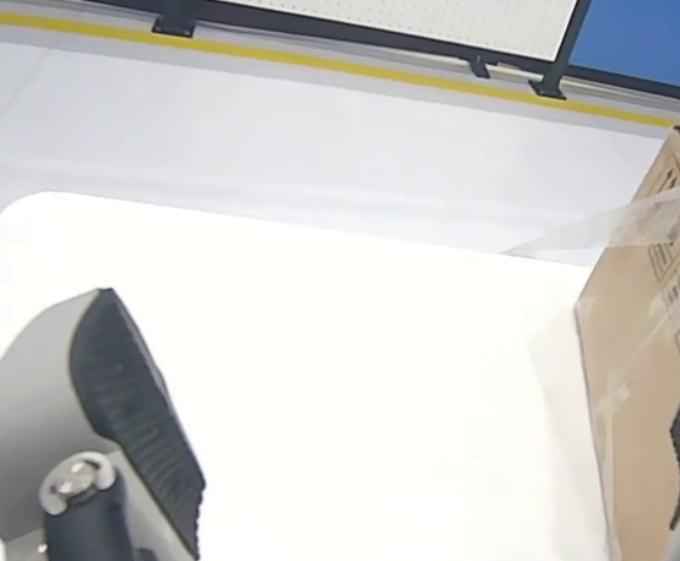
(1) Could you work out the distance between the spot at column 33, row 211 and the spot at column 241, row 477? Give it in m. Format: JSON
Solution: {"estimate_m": 0.26}
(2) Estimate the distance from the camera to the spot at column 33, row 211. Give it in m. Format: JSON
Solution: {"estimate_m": 0.44}
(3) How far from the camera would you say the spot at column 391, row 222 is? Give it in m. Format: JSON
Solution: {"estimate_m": 1.60}
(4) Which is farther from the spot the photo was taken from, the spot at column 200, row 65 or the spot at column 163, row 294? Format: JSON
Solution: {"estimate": "spot at column 200, row 65"}
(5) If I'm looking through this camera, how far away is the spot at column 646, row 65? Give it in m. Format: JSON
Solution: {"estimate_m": 2.34}
